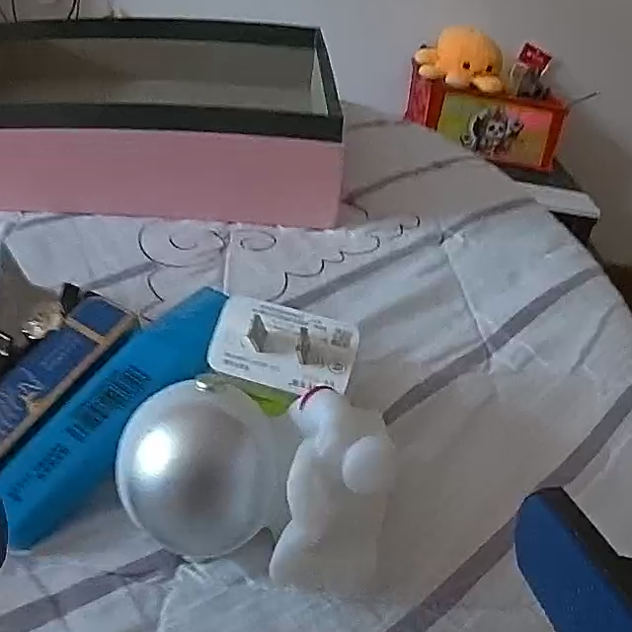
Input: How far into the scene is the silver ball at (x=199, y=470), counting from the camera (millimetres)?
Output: 139mm.
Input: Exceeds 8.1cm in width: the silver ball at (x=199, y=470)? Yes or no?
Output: No.
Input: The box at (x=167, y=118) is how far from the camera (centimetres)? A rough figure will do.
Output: 27cm.
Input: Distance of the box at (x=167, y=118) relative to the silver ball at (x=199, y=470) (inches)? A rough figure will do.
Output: 7in.
